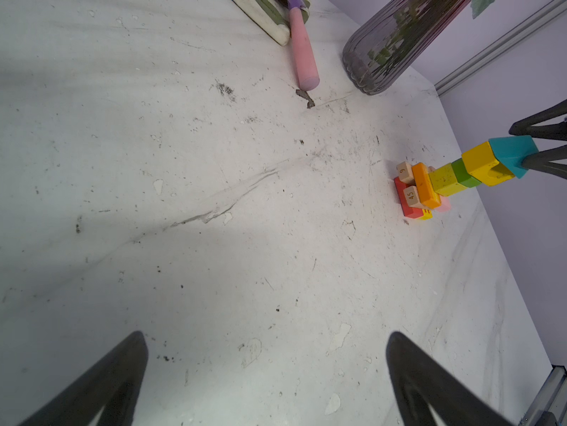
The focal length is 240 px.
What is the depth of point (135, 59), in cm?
19.7
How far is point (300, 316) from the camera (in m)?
0.202
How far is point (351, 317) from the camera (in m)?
0.233
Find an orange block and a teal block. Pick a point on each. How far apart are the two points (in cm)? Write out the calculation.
Orange block: pixel (430, 198), depth ≈ 32.6 cm
Teal block: pixel (512, 148), depth ≈ 27.6 cm
Difference in the image plane ≈ 8.2 cm
Depth difference = 32.6 - 27.6 = 5.0 cm
Straight-line distance = √(difference in the image plane² + depth difference²) = √(8.2² + 5.0²) = 9.6 cm
